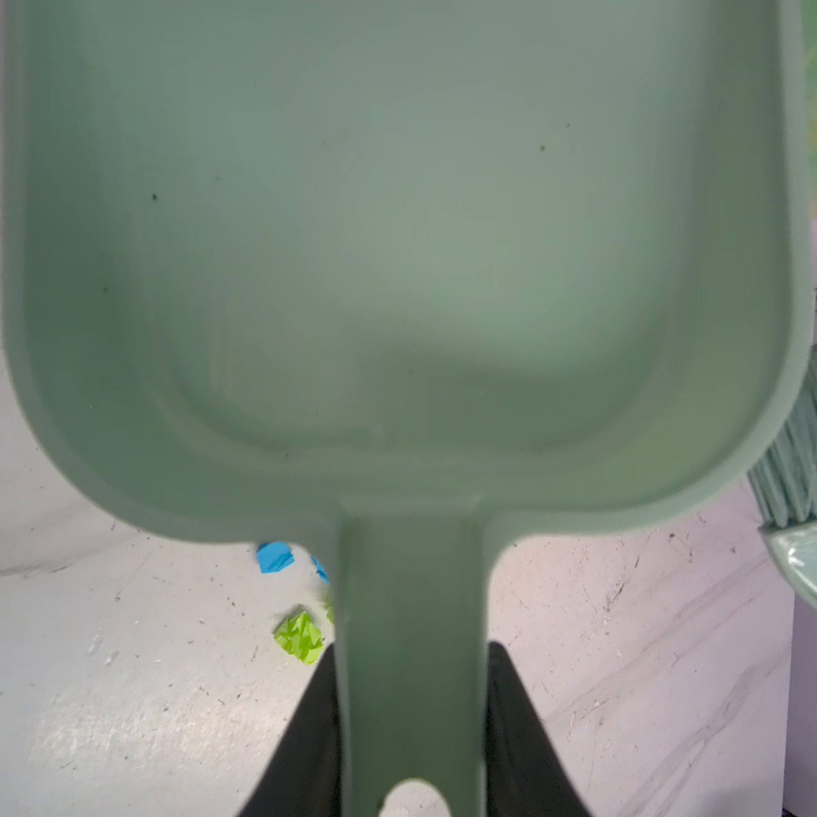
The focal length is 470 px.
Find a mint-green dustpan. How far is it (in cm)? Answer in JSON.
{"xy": [397, 250], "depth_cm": 10.2}
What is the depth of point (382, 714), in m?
0.07
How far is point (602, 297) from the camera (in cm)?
10.2
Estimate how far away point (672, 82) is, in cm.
9.5
